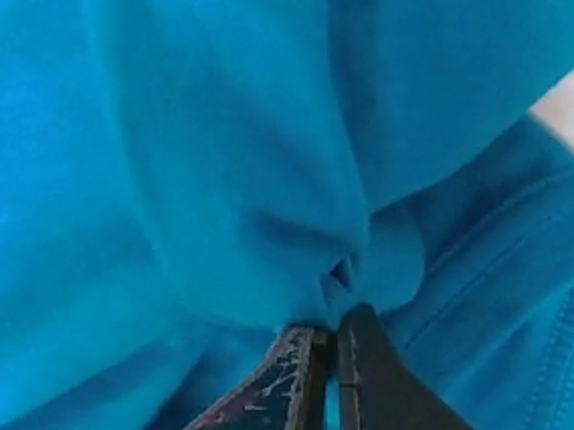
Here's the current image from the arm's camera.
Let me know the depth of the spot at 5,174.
Roughly 0.181 m.
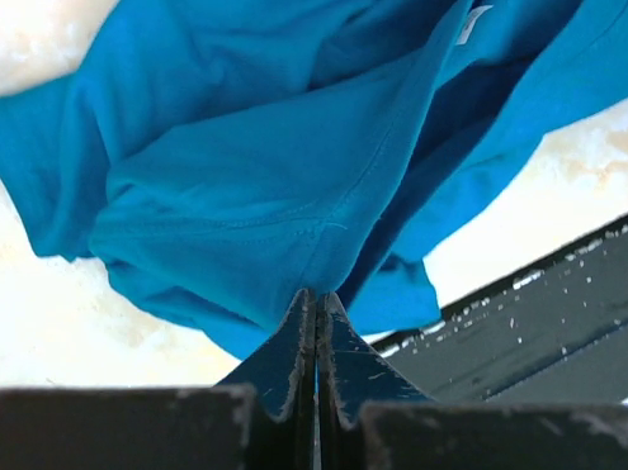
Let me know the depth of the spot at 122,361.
Roughly 0.271 m.
